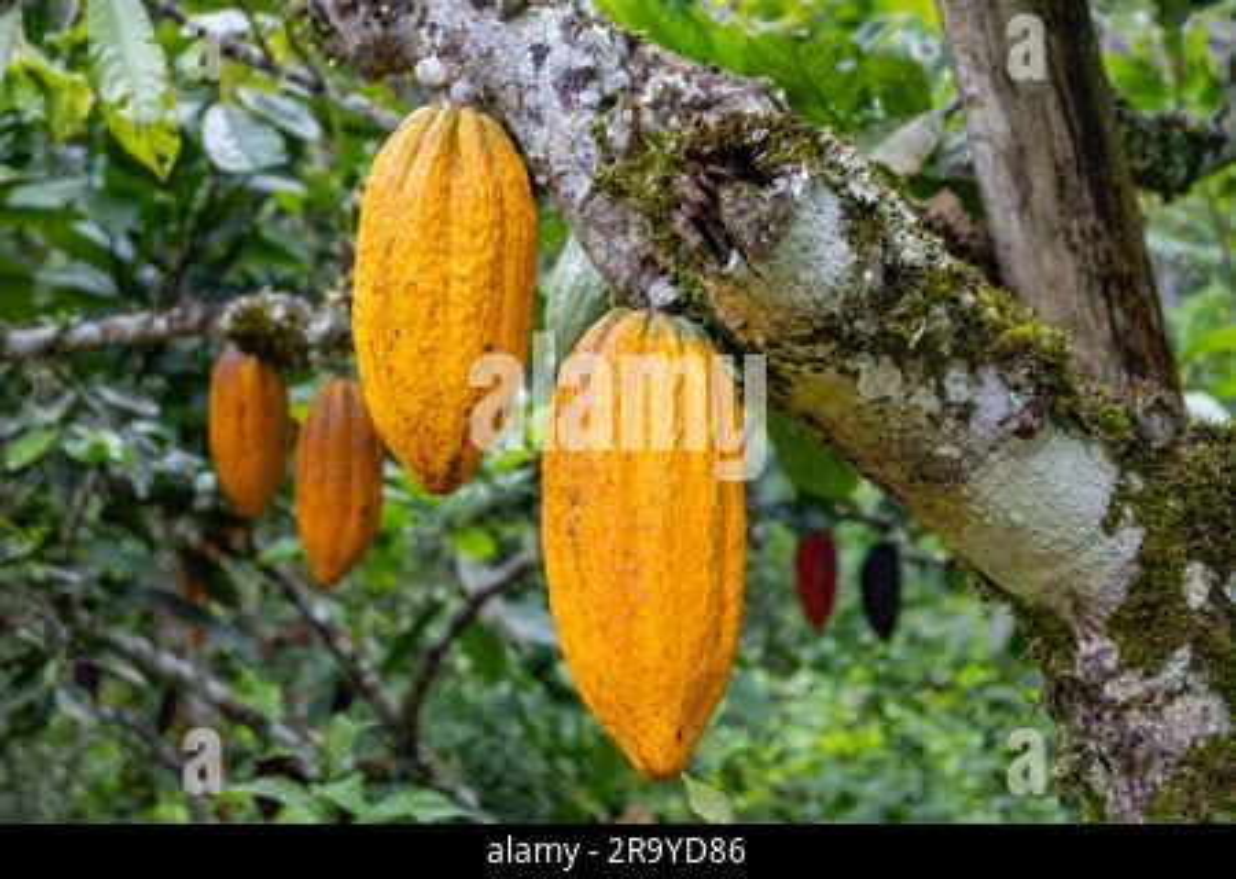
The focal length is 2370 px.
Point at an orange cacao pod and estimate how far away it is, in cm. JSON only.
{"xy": [646, 537], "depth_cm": 102.5}
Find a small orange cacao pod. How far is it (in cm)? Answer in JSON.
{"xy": [440, 284], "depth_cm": 107.6}
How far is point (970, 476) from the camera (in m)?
1.085
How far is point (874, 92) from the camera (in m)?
1.512
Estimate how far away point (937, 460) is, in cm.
108.4
